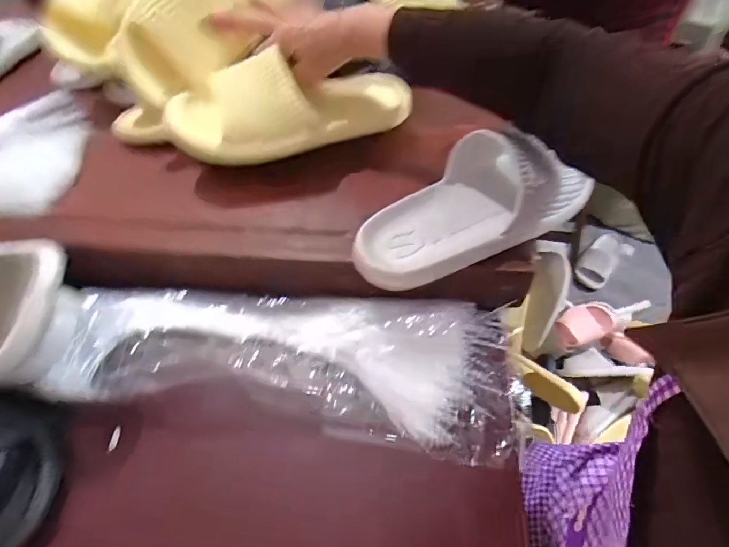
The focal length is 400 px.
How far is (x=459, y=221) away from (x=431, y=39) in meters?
0.197

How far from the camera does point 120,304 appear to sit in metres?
0.413

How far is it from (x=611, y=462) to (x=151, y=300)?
53.7 cm

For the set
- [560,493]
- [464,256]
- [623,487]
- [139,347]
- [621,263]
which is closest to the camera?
[623,487]

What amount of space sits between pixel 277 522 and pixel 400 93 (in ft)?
1.654

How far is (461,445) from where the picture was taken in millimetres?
345

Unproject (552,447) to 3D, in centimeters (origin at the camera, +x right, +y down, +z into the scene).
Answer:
(23.3, 21.5, 48.7)

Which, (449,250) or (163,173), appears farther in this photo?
(163,173)

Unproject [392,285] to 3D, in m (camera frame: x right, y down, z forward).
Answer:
(0.025, 0.011, 0.354)

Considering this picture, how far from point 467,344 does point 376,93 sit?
32.8 cm

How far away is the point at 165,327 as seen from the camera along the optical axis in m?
0.416

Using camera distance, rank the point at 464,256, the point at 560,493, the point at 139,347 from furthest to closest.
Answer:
the point at 560,493
the point at 139,347
the point at 464,256

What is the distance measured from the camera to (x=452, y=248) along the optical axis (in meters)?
0.357

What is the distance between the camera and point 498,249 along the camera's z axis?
1.202ft

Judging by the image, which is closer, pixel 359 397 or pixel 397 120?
pixel 359 397

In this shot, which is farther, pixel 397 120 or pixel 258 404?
pixel 397 120

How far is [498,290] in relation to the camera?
1.282ft

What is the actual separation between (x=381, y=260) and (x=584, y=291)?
1.182m

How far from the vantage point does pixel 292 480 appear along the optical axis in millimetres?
444

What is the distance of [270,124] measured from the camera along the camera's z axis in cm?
40.3

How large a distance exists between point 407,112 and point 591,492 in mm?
478

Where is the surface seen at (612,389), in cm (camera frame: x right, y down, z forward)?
(63.8, 29.7, 100.0)

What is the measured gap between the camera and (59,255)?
1.096 feet
